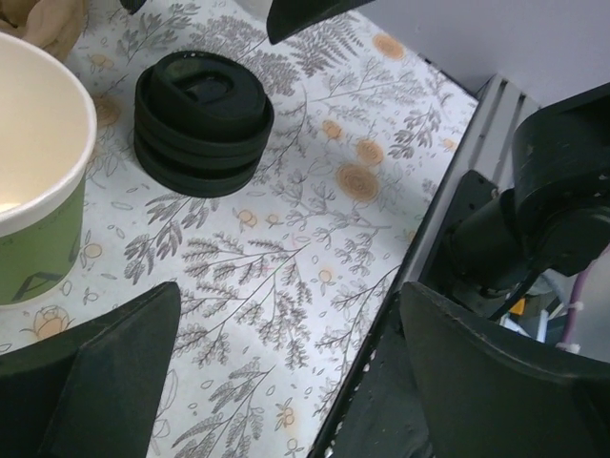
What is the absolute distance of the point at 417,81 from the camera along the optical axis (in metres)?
0.459

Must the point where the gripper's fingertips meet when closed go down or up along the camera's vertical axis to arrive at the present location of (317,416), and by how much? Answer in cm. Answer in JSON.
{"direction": "down", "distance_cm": 8.9}

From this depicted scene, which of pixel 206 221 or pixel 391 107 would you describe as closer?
pixel 206 221

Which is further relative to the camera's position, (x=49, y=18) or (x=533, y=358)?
(x=49, y=18)

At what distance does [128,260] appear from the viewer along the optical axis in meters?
0.241

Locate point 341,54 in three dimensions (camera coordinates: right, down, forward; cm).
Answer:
(3.8, -18.1, 42.9)

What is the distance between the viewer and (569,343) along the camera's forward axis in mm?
337

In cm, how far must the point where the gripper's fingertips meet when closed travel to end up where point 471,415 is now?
7.6

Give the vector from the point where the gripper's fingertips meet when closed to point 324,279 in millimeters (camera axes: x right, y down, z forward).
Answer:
(19, 15, 137)

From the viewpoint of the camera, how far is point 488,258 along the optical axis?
29.6cm

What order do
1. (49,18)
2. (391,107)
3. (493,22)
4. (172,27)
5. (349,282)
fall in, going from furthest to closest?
(493,22), (391,107), (172,27), (349,282), (49,18)

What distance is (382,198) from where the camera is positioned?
1.139 feet

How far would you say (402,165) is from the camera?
1.240 ft

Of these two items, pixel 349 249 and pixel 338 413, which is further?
pixel 349 249

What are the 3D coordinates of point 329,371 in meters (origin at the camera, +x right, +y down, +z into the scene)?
(0.015, 0.089, 0.254)

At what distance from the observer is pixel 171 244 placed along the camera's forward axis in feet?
0.841

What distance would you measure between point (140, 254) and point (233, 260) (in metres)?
0.058

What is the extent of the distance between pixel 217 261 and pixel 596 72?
50.6 cm

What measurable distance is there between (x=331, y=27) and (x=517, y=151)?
0.273m

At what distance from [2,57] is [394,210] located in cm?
27.4

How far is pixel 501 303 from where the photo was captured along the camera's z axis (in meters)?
0.318

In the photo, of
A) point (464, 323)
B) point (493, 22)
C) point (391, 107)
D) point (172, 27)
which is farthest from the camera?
point (493, 22)

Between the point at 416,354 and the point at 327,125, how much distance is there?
0.273 meters

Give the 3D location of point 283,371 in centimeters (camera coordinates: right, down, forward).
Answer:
(-1.3, 8.5, 24.4)

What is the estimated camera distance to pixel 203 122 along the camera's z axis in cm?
23.8

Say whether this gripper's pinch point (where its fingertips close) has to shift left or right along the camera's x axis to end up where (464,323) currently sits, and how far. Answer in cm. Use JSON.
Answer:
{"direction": "right", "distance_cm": 4.4}

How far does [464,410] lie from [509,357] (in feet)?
0.071
